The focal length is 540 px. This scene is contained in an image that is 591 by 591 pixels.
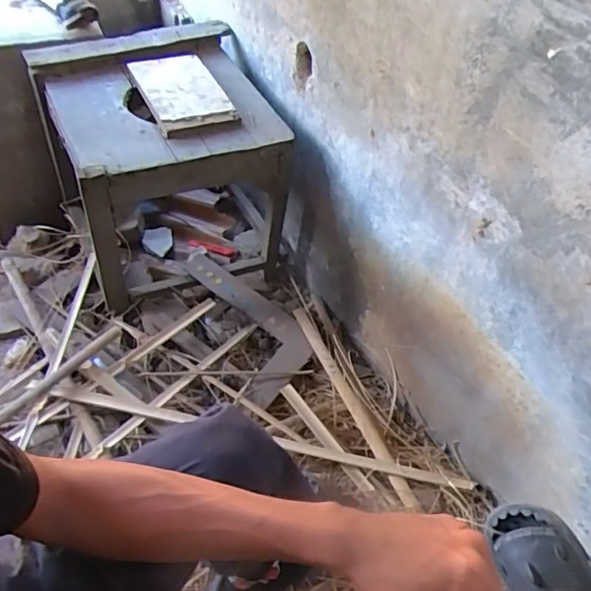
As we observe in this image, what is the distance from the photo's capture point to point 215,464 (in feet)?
1.626

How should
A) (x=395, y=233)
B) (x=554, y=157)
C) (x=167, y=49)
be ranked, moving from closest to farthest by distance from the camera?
1. (x=554, y=157)
2. (x=395, y=233)
3. (x=167, y=49)

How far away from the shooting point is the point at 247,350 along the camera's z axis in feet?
3.996

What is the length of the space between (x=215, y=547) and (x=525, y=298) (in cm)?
55.2

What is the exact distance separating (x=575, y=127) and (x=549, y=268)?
0.599 feet

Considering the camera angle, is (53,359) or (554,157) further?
(53,359)

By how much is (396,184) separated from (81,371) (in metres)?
0.705

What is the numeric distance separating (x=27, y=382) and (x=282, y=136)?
0.706 meters

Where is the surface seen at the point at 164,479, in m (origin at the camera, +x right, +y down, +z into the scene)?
(-0.110, 0.154, 0.453)

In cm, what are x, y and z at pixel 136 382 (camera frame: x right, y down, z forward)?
(-33.0, 18.2, 113.2)

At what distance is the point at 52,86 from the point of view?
1094mm

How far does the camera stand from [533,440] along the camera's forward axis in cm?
83.4

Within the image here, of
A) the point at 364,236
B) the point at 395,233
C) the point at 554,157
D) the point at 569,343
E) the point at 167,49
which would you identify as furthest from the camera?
the point at 167,49

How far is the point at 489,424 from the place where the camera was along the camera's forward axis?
0.932 metres

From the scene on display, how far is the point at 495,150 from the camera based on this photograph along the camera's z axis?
72.4cm

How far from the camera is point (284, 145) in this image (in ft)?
3.482

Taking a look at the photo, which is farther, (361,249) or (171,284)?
(171,284)

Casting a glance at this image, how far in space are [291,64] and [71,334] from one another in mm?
730

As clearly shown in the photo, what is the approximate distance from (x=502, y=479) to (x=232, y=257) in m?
0.817

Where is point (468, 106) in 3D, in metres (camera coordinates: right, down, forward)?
(0.234, -0.256, 0.736)

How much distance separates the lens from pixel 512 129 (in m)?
0.687

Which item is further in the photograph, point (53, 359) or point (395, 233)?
point (53, 359)

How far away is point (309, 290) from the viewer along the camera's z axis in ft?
4.538
